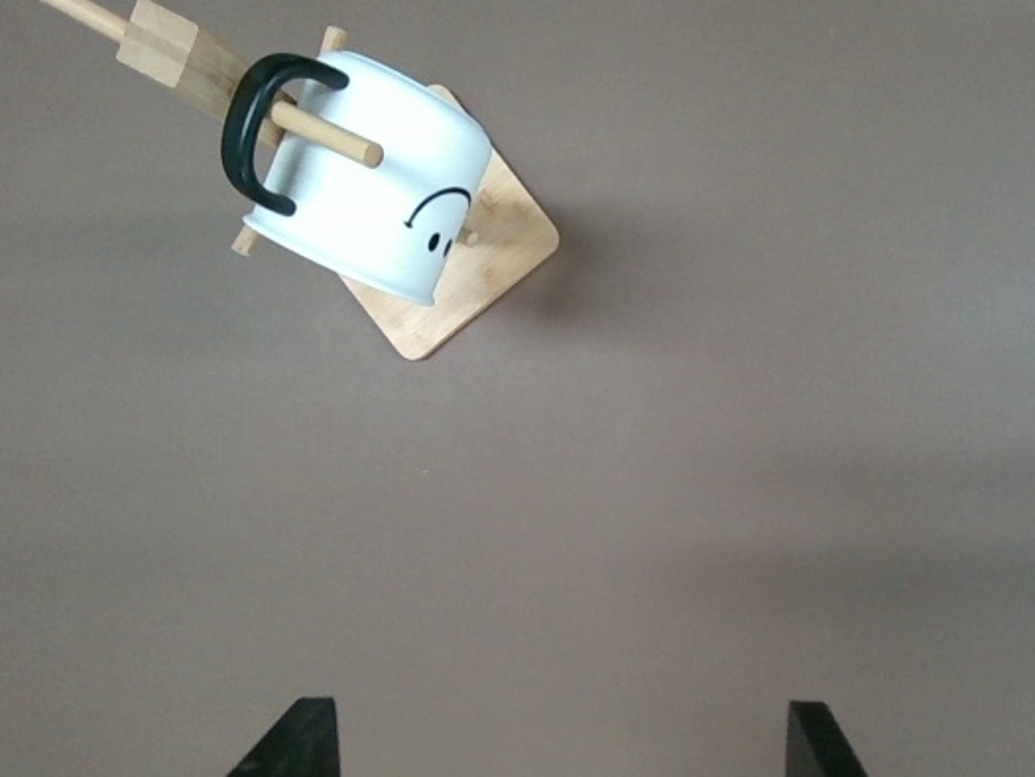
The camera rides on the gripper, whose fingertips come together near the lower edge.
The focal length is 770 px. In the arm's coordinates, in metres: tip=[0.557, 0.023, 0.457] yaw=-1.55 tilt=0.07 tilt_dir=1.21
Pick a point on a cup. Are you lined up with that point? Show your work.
Cup: pixel (382, 225)
Spot straight below the gripper: (635, 495)
Offset right in the picture ≈ -0.099 m
Offset up in the picture ≈ 0.153 m
Picture right, in the arm's axes = (cos(yaw), sin(yaw)) = (cos(-1.55), sin(-1.55)) = (0.021, -1.000)
Picture up, in the arm's axes = (-sin(yaw), cos(yaw)) = (1.000, 0.021)
Move = offset right * picture right + offset up * picture up = -0.099 * (0.021, -1.000) + 0.153 * (1.000, 0.021) = (0.151, 0.102) m
Target = tip + move = (0.557, 0.023) + (0.151, 0.102) = (0.708, 0.125) m
Length of the move = sqrt(0.151^2 + 0.102^2) = 0.182 m
Lined up (within 0.02 m)? 0.182 >= 0.02, so no
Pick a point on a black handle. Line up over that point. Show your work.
Black handle: pixel (274, 71)
Spot straight below the gripper: (635, 495)
Offset right in the picture ≈ -0.126 m
Offset up in the picture ≈ 0.204 m
Picture right, in the arm's axes = (cos(yaw), sin(yaw)) = (cos(-1.55), sin(-1.55)) = (0.021, -1.000)
Picture up, in the arm's axes = (-sin(yaw), cos(yaw)) = (1.000, 0.021)
Move = offset right * picture right + offset up * picture up = -0.126 * (0.021, -1.000) + 0.204 * (1.000, 0.021) = (0.201, 0.130) m
Target = tip + move = (0.557, 0.023) + (0.201, 0.130) = (0.758, 0.153) m
Length of the move = sqrt(0.201^2 + 0.130^2) = 0.239 m
Lined up to begin with (within 0.02 m)? 0.239 >= 0.02, so no
